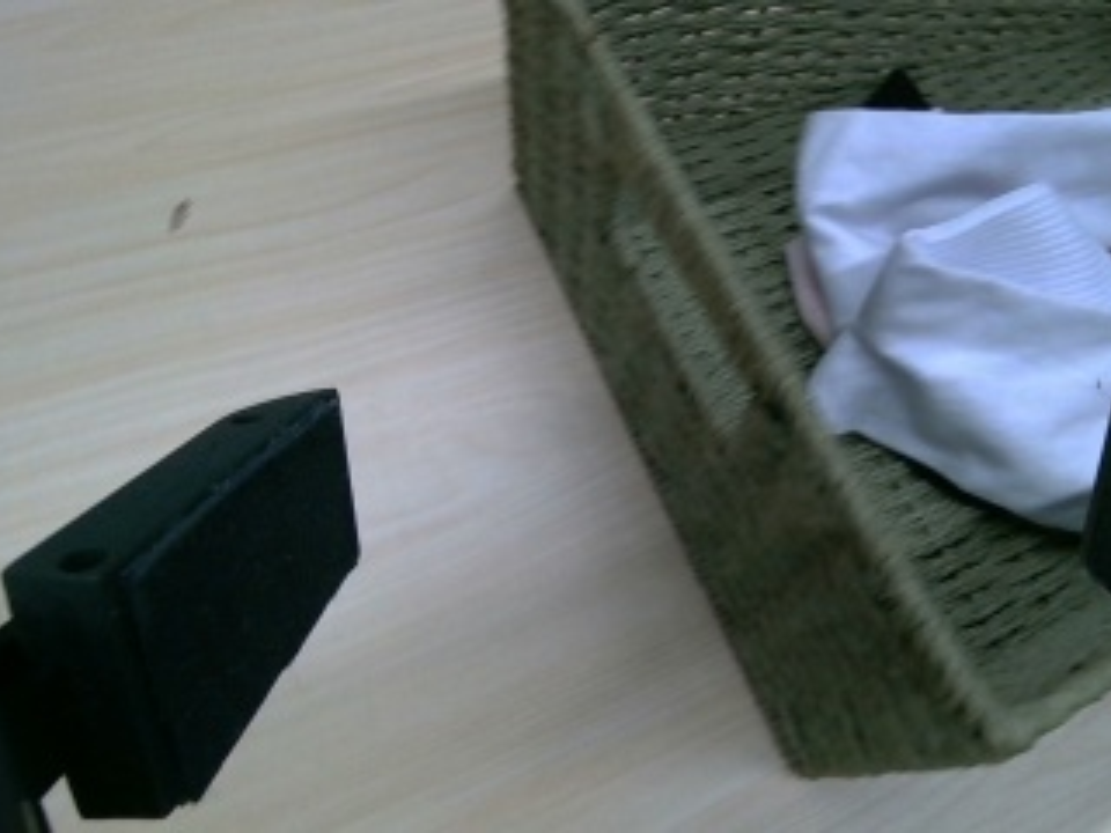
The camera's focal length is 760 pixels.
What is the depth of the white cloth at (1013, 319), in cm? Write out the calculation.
Real size ≈ 14.0 cm
Edge pixels: (1013, 116), (1013, 511)
Apparent size = 511 − 116 = 395 px
Depth = focal length × real size ÷ apparent size = 760 × 14.0 ÷ 395 = 26.9 cm
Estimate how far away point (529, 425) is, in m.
0.276
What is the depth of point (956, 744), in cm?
14.2
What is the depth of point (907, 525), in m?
0.275
